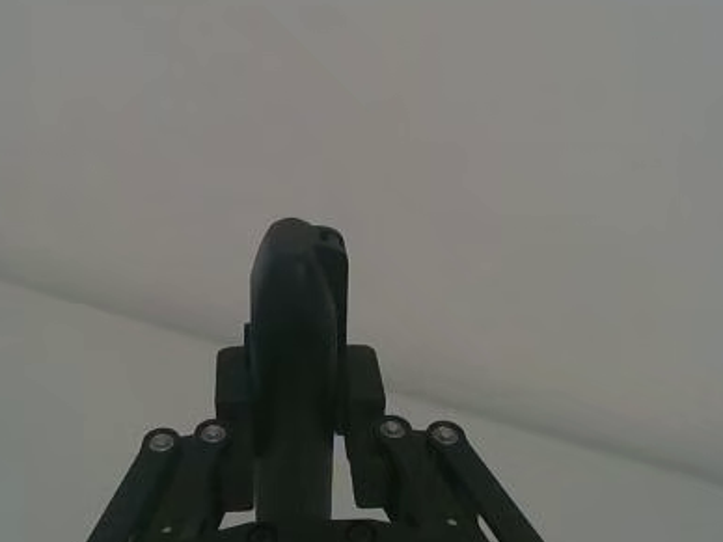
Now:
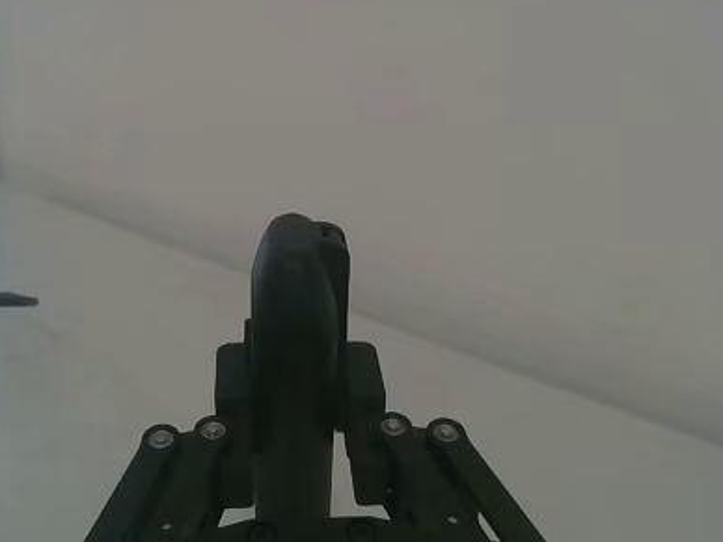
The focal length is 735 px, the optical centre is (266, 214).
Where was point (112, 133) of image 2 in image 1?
out of view
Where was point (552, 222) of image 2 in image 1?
hidden
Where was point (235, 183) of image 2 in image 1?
[50, 219]
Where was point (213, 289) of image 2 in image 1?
[33, 315]
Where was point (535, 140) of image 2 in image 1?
[292, 184]
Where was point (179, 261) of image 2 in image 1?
[0, 291]
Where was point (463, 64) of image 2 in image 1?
[235, 124]
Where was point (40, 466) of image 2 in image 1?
out of view
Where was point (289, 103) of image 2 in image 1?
[96, 151]
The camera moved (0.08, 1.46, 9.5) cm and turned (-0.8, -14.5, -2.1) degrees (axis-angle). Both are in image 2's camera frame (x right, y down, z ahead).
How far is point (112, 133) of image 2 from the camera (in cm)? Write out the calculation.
In image 1: out of view, so can't triangulate
Depth by eye ≈ 61.5 cm
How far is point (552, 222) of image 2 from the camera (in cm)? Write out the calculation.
In image 1: hidden, so can't triangulate
Depth by eye ≈ 39.9 cm
